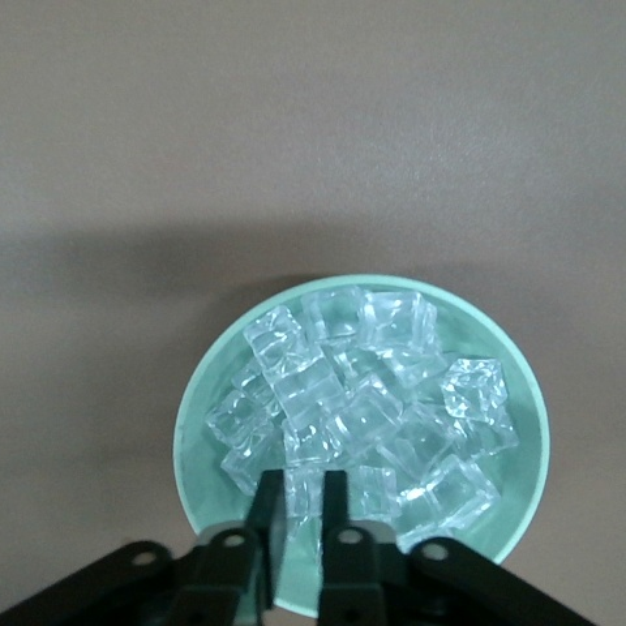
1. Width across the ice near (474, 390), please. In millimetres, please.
23
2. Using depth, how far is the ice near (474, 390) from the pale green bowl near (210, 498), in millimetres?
107
